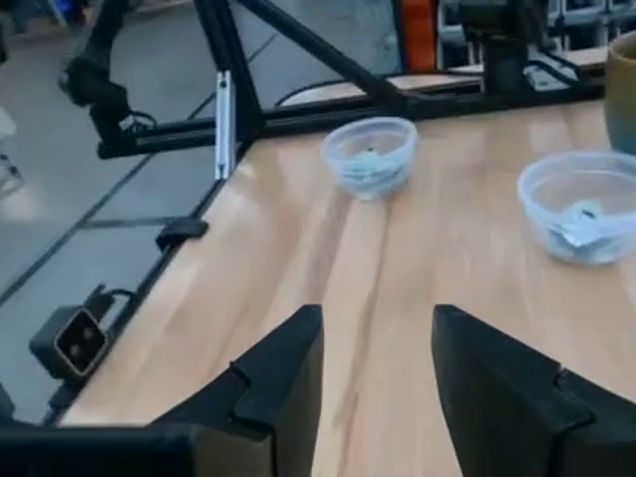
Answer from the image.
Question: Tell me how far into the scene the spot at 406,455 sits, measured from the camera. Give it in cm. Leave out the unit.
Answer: 30

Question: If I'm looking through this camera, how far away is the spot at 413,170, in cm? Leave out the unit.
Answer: 57

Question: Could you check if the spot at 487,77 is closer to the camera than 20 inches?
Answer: No

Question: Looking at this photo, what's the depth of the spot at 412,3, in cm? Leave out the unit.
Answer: 237

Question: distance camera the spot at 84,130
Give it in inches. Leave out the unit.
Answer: 159

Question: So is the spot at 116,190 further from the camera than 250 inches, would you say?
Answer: No

